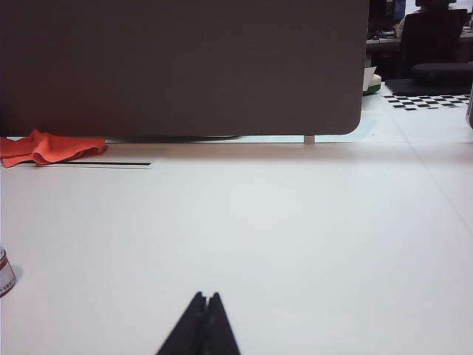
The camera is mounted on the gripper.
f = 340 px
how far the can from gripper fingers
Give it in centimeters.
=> 37.3 centimeters
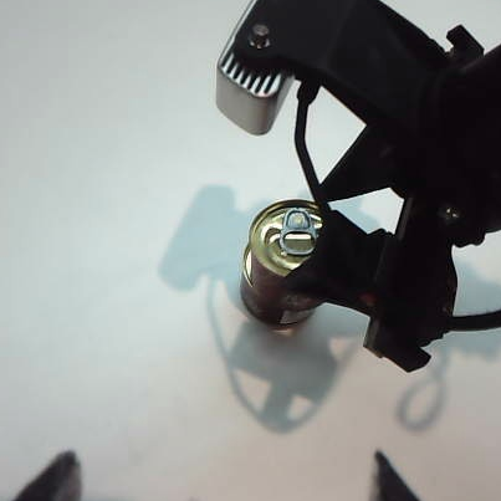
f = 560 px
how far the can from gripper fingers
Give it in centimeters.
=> 21.4 centimeters
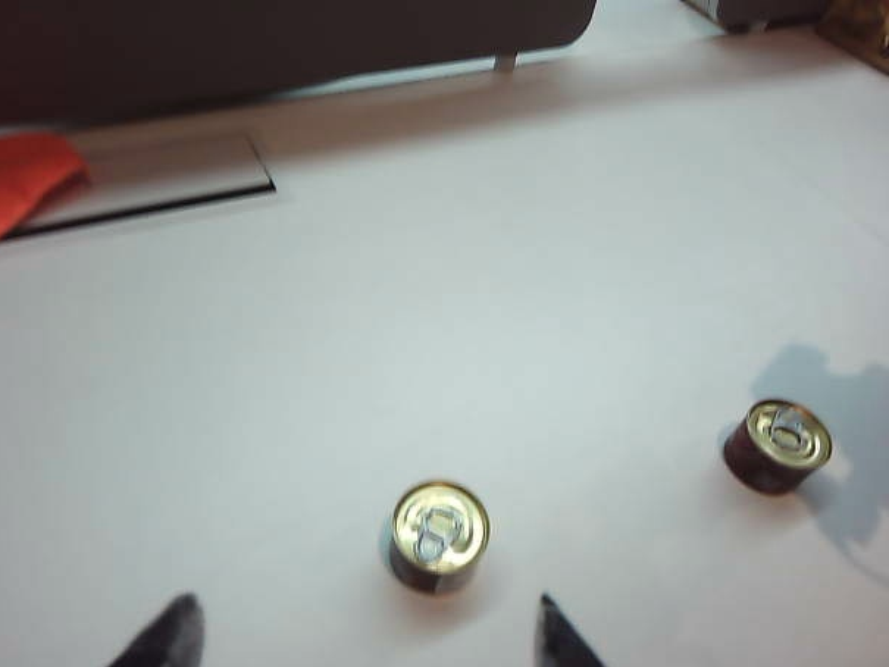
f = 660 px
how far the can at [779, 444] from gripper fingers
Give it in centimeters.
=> 40.2 centimeters
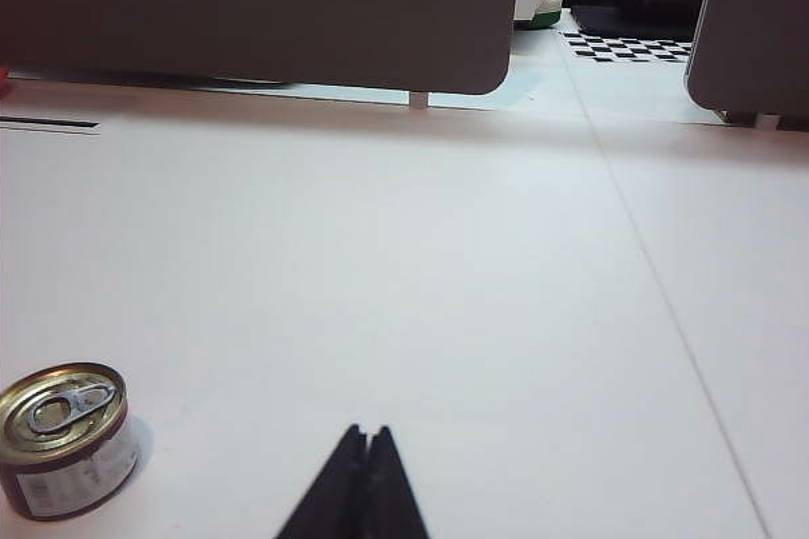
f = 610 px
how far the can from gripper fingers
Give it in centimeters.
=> 19.8 centimeters
